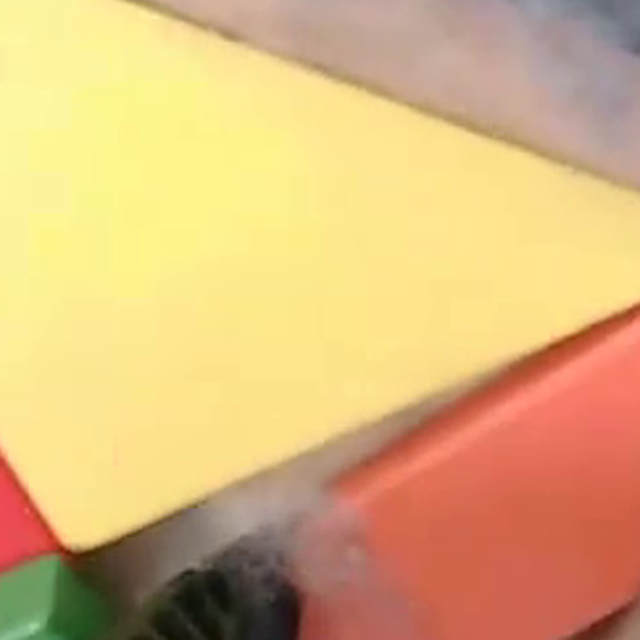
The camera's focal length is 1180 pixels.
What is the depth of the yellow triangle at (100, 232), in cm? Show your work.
Physical size ≈ 4.4 cm
Edge pixels: (13, 464), (180, 23)
Size in pixels = sqrt((180 - 13)^2 + (464 - 23)^2) = 472 px
Distance from the camera = focal length * physical size / size in pixels = 1180 * 4.4 / 472 = 11.0 cm
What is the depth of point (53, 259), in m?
0.10
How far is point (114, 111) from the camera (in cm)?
10.0
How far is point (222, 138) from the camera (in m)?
0.10
